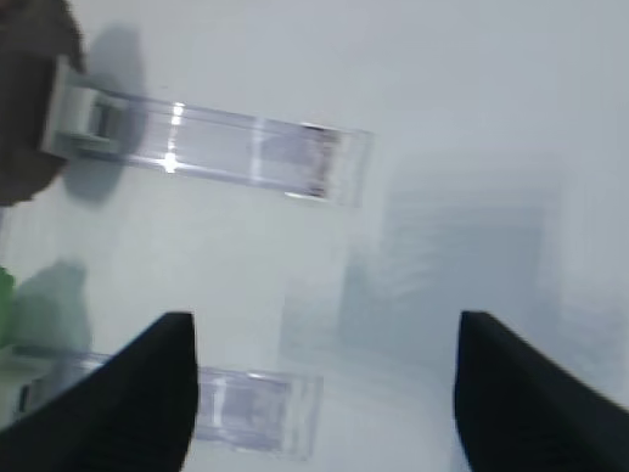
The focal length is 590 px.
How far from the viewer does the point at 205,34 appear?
0.290 m

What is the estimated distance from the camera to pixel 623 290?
293mm

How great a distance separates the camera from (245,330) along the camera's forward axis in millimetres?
292

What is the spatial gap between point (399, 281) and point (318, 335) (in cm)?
4.8

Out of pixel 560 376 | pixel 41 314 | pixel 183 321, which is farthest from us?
pixel 41 314

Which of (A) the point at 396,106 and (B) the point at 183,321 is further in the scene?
(A) the point at 396,106

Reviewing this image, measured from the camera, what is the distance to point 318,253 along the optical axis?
0.292m

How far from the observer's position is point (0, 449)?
0.072m

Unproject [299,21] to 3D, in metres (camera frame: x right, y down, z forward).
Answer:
(-0.007, -0.105, 0.289)

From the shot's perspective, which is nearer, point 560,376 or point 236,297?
point 560,376

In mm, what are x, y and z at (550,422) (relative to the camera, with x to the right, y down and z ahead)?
(31, 24, 78)

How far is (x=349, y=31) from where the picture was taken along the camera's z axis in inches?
11.40

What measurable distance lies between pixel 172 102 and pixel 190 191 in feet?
0.144

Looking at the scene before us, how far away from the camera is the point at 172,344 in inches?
4.10

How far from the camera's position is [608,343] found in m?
0.293

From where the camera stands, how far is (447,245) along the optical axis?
0.292 m

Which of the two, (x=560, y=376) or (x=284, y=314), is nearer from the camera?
(x=560, y=376)

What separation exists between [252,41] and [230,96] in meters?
0.029

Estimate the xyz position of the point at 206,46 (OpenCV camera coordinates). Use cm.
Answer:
(-5.3, -9.2, 29.0)

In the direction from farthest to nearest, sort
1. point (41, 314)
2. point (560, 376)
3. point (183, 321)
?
point (41, 314) > point (183, 321) > point (560, 376)

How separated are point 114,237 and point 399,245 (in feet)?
0.455

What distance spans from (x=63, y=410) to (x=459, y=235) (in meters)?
0.236

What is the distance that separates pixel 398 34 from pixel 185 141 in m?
0.116
